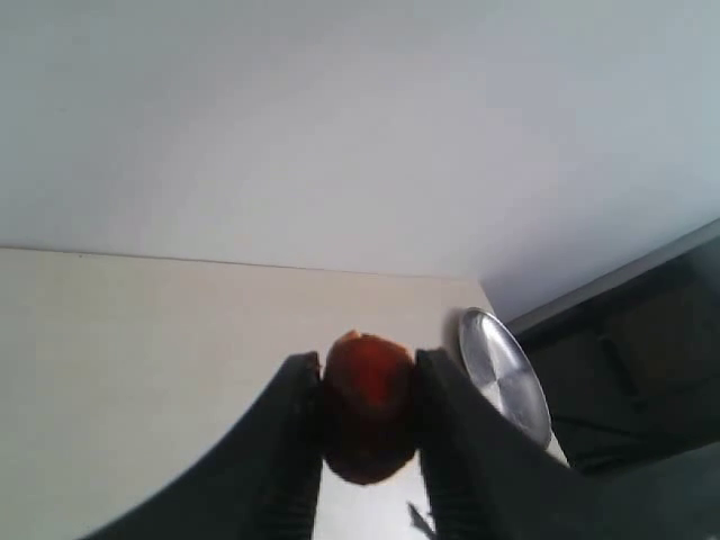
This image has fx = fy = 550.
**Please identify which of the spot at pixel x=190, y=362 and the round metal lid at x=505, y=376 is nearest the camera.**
That would be the spot at pixel x=190, y=362.

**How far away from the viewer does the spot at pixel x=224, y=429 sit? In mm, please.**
It's about 389 mm away.

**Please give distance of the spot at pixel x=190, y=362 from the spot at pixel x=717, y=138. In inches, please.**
That's roughly 27.4 in.

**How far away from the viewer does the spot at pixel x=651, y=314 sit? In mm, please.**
Estimated at 3187 mm.

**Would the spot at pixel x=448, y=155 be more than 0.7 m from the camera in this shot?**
No.

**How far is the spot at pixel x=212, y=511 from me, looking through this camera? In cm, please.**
I'd estimate 6.5 cm.

